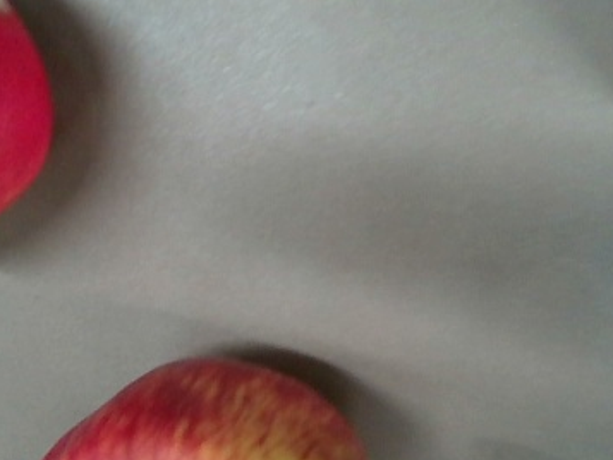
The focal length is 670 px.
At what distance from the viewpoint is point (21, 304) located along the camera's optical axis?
0.18 metres

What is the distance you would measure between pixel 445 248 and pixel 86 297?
96 millimetres

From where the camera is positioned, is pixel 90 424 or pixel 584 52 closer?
pixel 90 424

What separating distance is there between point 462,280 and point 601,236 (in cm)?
3.3

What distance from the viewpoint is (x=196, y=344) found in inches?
6.94

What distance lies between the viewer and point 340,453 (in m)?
0.14

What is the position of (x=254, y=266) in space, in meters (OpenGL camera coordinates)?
(-0.013, -0.010, -0.172)

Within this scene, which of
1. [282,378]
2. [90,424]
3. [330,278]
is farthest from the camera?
[330,278]

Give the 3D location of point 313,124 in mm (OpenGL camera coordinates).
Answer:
(2, 26, -165)

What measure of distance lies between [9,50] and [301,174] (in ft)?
0.24

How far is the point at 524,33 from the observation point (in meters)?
0.16

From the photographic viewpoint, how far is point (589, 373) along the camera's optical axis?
164 millimetres

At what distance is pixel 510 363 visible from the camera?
0.544ft

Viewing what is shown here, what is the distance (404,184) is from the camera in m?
0.16

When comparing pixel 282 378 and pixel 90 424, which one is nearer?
pixel 90 424

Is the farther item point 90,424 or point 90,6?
point 90,6

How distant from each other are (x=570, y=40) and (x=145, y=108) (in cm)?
10.3

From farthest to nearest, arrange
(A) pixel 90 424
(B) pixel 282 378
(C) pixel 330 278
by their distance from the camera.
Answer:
(C) pixel 330 278, (B) pixel 282 378, (A) pixel 90 424

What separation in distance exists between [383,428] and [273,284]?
0.155ft

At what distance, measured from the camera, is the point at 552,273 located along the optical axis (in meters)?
0.16

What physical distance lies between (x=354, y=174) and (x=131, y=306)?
0.07 metres

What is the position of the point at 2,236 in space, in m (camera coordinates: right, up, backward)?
(-0.084, -0.002, -0.180)

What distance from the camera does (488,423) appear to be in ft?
0.55
